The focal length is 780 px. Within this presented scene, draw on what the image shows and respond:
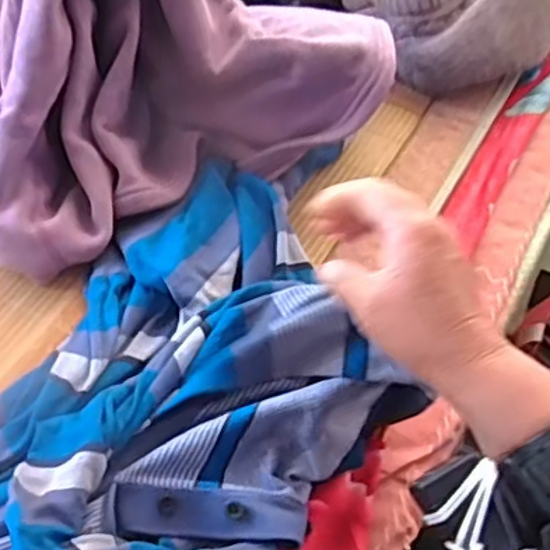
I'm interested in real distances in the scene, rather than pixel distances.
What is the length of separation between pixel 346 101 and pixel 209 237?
5.64 inches

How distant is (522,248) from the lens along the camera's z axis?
2.078ft

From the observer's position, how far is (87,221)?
0.55 metres

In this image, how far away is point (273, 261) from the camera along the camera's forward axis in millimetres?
552

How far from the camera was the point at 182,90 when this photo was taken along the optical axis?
62.2 cm

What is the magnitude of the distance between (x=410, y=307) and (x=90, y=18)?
1.083 ft

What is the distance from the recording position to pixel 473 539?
365 mm

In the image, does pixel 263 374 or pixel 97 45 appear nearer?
pixel 263 374

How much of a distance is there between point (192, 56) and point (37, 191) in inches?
6.07

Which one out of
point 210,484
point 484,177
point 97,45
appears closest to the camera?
point 210,484

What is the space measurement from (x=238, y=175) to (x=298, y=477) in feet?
0.79

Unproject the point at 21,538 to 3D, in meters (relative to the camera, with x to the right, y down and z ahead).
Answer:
(-0.121, 0.125, 0.351)

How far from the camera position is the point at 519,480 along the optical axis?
1.199 feet

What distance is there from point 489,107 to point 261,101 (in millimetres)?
234

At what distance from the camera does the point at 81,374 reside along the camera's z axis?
46.7cm

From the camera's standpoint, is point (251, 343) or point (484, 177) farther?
point (484, 177)

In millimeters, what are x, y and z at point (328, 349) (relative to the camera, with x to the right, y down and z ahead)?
(31, 46, 472)

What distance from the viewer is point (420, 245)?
0.40 meters

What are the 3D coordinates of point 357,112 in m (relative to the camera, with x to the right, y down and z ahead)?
(0.058, -0.115, 0.592)

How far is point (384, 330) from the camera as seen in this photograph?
1.307 ft

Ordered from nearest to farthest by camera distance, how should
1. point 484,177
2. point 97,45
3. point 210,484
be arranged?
point 210,484 → point 97,45 → point 484,177

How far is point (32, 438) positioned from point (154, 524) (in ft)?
0.28
